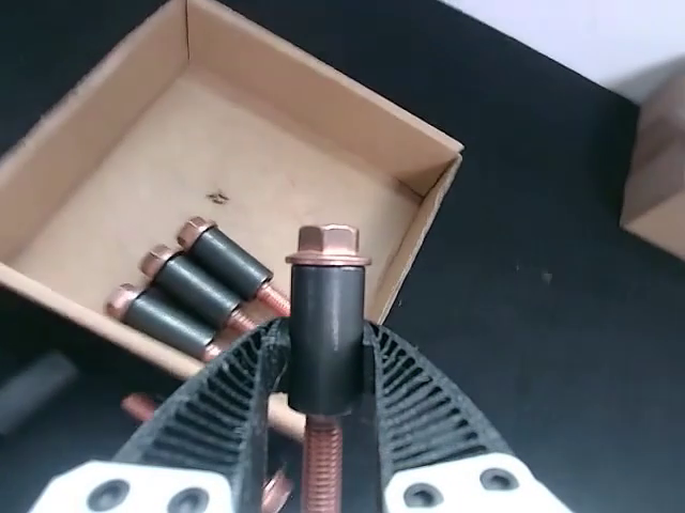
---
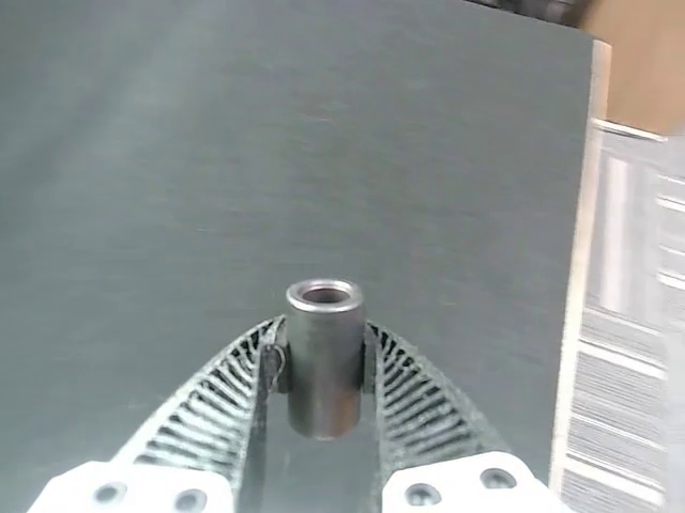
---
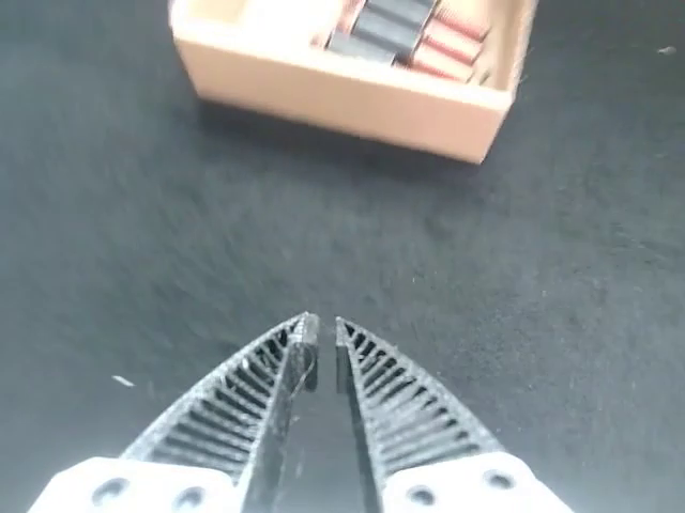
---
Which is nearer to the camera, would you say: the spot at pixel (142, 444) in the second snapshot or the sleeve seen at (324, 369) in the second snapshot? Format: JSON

{"value": "spot at pixel (142, 444) in the second snapshot"}

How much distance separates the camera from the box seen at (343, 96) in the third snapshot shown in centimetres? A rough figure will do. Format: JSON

{"value_cm": 24}

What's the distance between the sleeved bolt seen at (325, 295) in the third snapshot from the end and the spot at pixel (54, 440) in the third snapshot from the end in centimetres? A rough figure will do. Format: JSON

{"value_cm": 16}

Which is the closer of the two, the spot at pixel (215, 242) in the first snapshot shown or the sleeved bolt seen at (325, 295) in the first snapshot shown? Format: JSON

{"value": "sleeved bolt seen at (325, 295) in the first snapshot shown"}

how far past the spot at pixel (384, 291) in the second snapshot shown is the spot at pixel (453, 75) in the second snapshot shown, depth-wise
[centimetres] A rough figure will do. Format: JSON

{"value_cm": 9}

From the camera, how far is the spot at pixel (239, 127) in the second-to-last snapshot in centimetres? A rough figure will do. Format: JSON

{"value_cm": 30}

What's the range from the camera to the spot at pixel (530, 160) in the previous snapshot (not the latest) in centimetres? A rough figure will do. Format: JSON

{"value_cm": 29}

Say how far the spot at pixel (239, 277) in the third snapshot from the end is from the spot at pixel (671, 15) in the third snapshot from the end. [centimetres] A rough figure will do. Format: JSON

{"value_cm": 31}

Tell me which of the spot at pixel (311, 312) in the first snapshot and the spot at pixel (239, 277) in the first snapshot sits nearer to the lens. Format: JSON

{"value": "spot at pixel (311, 312) in the first snapshot"}

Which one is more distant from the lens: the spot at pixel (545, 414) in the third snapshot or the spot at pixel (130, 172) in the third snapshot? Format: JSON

{"value": "spot at pixel (130, 172) in the third snapshot"}

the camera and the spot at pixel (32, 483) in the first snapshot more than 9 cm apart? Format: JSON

{"value": true}

